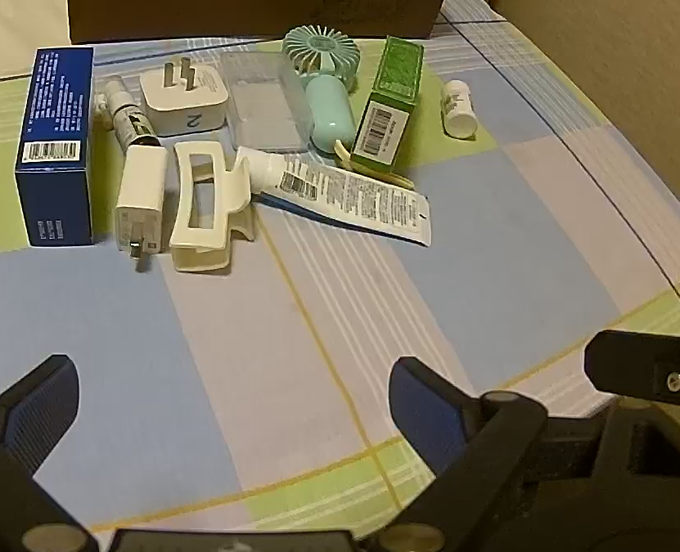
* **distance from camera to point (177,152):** 14.4 inches
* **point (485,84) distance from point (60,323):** 16.7 inches
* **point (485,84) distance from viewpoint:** 21.3 inches
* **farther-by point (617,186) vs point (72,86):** 6.9 inches
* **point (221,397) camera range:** 12.3 inches
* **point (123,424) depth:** 11.3 inches
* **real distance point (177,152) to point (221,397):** 6.2 inches
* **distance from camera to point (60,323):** 12.1 inches
